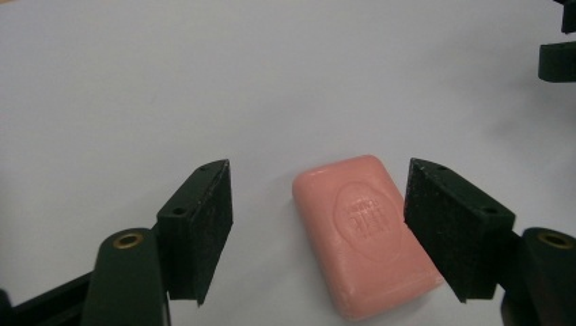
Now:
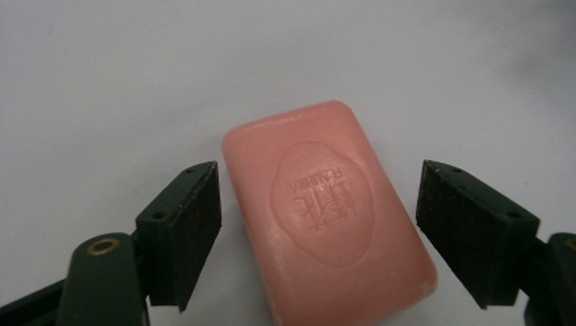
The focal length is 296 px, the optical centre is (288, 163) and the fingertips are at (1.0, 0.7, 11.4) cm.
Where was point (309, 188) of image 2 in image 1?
[358, 211]
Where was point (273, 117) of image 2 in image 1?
[329, 165]
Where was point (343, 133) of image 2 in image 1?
[376, 177]
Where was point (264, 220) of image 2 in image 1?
[330, 232]
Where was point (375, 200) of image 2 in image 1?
[401, 220]
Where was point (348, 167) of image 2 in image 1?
[382, 199]
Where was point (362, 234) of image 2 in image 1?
[394, 241]
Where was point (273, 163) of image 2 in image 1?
[332, 195]
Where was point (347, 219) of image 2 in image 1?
[384, 232]
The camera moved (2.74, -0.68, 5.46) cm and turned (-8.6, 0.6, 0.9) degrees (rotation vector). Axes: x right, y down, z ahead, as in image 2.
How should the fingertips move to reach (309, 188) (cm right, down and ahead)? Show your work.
Match in image 1: (358, 211)
Lens distortion: small
Without the rotation = (358, 211) rotated by (8.6, -0.6, -0.9) degrees = (354, 165)
Disparity in x = 354 - 309 = 45 px
Pixels from centre = 354 - 288 = 66 px
Depth = (focal length * move right - pixels from centre * move ahead) / disparity = (296 * 2.74 - 66 * 5.46) / 45 = (811.04 - 360.36) / 45 = 450.68 / 45 = 10.0 cm
Right of the camera = (x - centre x) * depth / focal length = (309 - 288) * 10.0 / 296 = 0.7 cm
Down from the camera = (y - centre y) * depth / focal length = (188 - 163) * 10.0 / 296 = 0.8 cm
From the fingertips = (right, down, depth) - fingertips = (0.7, 0.8, 10.0) - (1.0, 0.7, 11.4) = (-0.3, 0.1, -1.4) cm
Between the fingers? yes
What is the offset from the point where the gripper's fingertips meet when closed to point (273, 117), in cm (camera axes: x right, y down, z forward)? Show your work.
Match in image 1: (329, 165)
Lens distortion: small
Without the rotation = (329, 165) rotated by (8.6, -0.6, -0.9) degrees = (326, 120)
Disparity in x = 326 - 273 = 53 px
Pixels from centre = 326 - 288 = 38 px
Depth = (focal length * move right - pixels from centre * move ahead) / disparity = (296 * 2.74 - 38 * 5.46) / 53 = (811.04 - 207.48) / 53 = 603.56 / 53 = 11.4 cm
Right of the camera = (x - centre x) * depth / focal length = (273 - 288) * 11.4 / 296 = -0.6 cm
Down from the camera = (y - centre y) * depth / focal length = (117 - 163) * 11.4 / 296 = -1.8 cm
From the fingertips = (right, down, depth) - fingertips = (-0.6, -1.8, 11.4) - (1.0, 0.7, 11.4) = (-1.6, -2.5, 0.0) cm
Between the fingers? no
